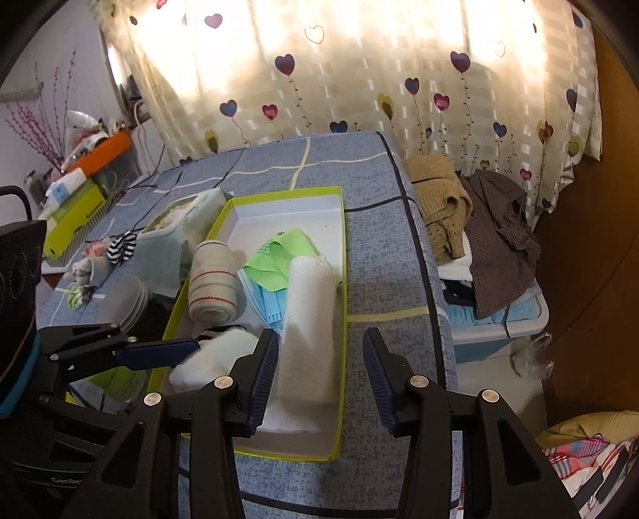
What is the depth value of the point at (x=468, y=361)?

Approx. 29.1in.

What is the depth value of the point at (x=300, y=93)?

Approx. 20.6in.

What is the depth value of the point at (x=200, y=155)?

Approx. 24.2in.

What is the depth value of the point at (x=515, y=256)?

Approx. 19.6in.

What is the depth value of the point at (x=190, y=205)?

Approx. 10.2in.

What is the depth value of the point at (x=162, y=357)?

Approx. 5.2in.

